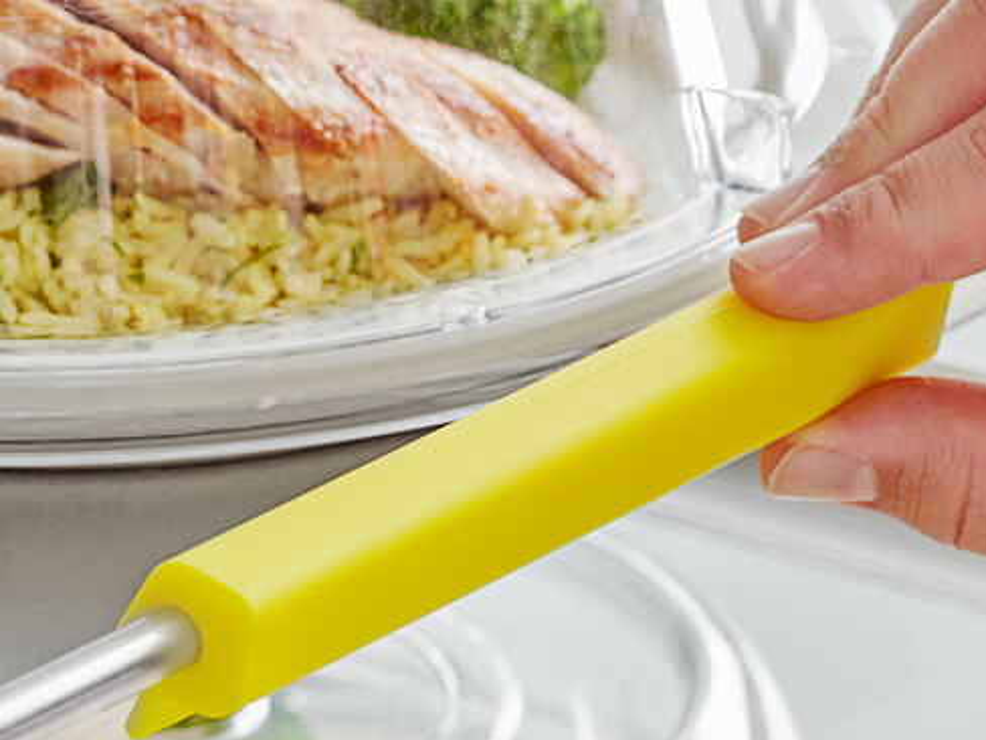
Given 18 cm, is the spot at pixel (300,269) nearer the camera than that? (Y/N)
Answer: N
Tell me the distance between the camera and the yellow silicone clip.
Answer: 36.7 cm
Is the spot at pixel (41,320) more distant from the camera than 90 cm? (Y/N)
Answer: N
